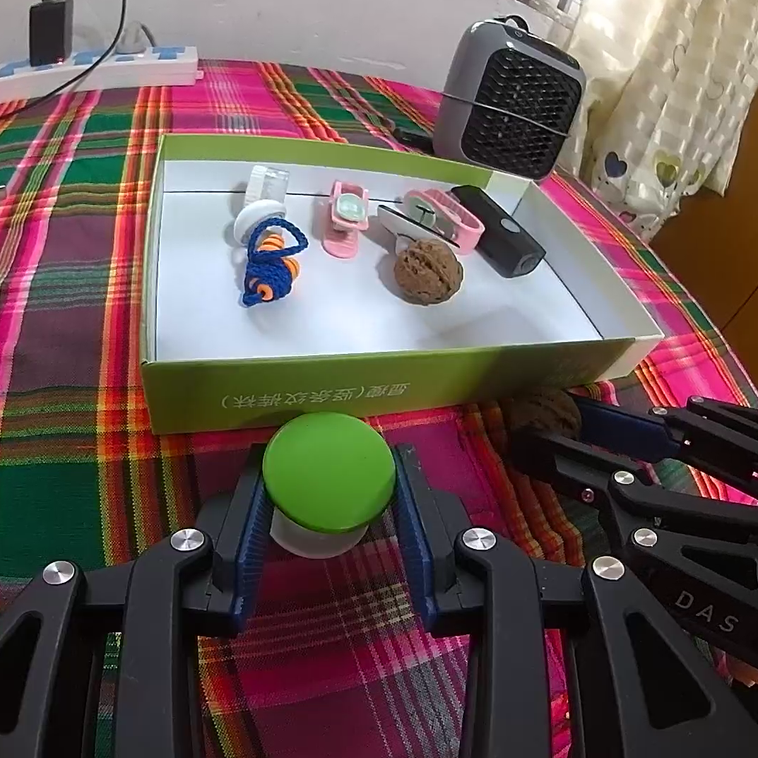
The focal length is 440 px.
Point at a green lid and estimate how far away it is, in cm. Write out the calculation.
Location: (328, 474)
Opposite edges: (263, 473), (394, 473)
Span in the image = 394 - 263 = 131 px
Physical span ≈ 3.3 cm
Distance = focal length × physical span / span in the image = 440 × 3.3 / 131 = 11.1 cm
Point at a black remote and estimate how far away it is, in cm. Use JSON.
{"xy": [501, 230], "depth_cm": 22.6}
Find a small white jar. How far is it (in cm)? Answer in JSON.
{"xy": [261, 205], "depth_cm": 17.9}
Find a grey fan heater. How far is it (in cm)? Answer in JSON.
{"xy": [508, 107], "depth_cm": 27.4}
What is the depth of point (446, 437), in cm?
15.4
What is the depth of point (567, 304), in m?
0.234
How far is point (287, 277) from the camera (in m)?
0.167
